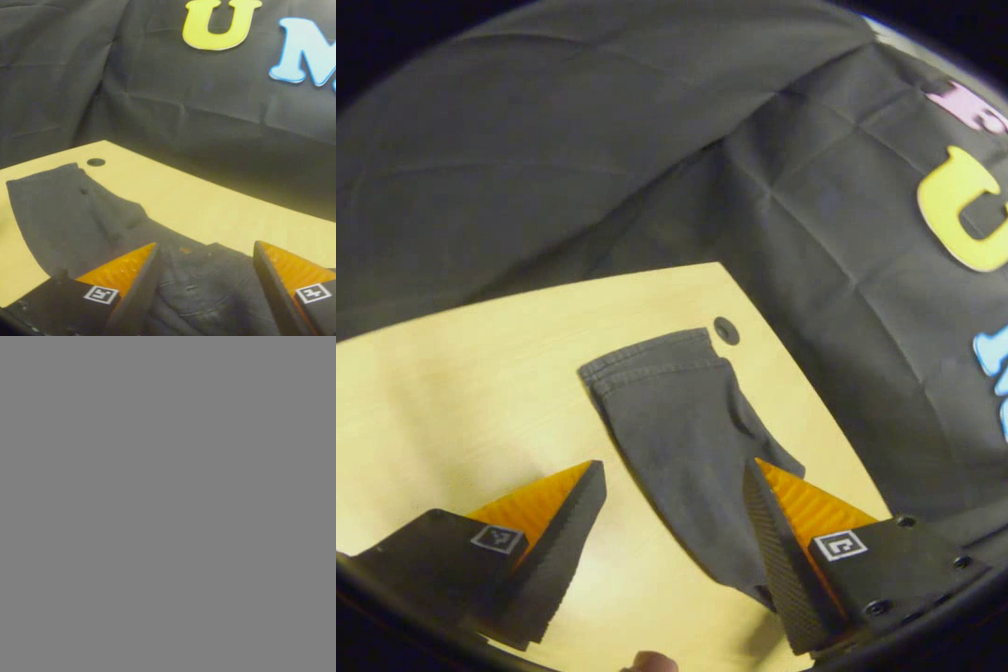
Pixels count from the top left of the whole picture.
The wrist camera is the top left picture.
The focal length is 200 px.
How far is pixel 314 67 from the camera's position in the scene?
1.325 ft

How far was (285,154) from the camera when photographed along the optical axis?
53.9 cm

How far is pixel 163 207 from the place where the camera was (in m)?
0.399

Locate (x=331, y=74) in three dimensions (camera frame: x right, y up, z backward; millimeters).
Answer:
(475, 328, -372)

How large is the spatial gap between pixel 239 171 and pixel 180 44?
653mm

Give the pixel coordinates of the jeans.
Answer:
(202,297)

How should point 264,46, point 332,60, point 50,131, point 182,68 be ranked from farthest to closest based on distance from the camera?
1. point 50,131
2. point 182,68
3. point 264,46
4. point 332,60

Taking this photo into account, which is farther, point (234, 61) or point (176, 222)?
point (234, 61)

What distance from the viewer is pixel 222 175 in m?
0.704

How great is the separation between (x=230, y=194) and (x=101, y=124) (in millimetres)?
921

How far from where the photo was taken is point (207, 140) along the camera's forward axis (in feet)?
2.331

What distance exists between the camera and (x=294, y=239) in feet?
1.016

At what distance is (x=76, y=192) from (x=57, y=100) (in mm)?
940

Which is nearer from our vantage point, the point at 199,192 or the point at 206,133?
the point at 199,192

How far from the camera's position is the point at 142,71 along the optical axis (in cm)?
83.8

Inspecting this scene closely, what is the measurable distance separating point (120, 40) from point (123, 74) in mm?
288

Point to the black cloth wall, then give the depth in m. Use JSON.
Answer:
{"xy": [245, 138], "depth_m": 0.617}

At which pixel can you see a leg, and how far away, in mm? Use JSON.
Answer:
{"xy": [61, 211], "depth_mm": 313}

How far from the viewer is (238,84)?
0.591 metres

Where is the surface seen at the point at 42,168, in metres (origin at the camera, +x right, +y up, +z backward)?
(-0.361, -0.005, -0.473)
